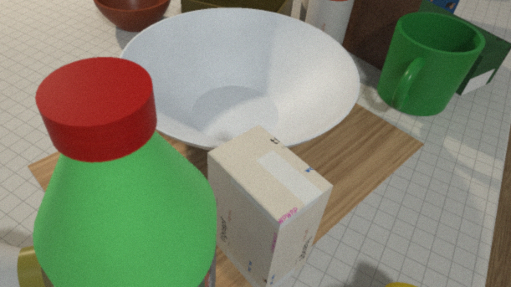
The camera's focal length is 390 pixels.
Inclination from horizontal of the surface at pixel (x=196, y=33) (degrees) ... 46°
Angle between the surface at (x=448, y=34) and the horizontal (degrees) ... 88°
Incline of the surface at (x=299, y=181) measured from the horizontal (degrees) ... 0°
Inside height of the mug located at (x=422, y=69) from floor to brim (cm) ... 7 cm
